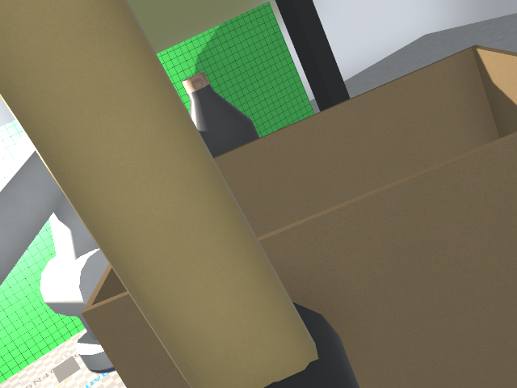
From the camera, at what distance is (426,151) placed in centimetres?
66.4

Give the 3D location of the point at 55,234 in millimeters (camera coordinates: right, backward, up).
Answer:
(-279, -781, -56)

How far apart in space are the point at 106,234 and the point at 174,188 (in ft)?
0.13

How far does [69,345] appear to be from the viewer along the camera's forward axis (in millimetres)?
916

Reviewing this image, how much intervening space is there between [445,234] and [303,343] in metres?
0.14

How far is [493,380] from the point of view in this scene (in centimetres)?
41.6

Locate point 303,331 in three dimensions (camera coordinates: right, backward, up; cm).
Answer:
(2.4, -30.4, -7.3)

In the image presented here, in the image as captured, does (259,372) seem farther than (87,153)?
Yes

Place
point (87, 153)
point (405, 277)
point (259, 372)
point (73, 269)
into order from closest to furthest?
point (87, 153) < point (259, 372) < point (405, 277) < point (73, 269)

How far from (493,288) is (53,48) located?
1.046 ft

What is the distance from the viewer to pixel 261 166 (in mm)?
668

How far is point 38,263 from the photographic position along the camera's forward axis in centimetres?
90.9

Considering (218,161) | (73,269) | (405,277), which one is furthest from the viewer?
(73,269)

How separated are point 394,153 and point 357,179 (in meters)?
0.05

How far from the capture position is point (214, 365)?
0.912 ft

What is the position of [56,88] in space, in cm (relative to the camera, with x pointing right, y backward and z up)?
(-8.3, -23.3, 4.3)

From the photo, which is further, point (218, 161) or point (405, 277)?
point (218, 161)

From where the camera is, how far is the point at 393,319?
1.308ft

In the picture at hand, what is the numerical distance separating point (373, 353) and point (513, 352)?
0.329 feet

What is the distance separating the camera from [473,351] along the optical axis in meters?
0.41

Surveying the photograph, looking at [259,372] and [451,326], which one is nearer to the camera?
[259,372]

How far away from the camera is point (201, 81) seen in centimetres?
68.3

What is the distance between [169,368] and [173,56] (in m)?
0.69
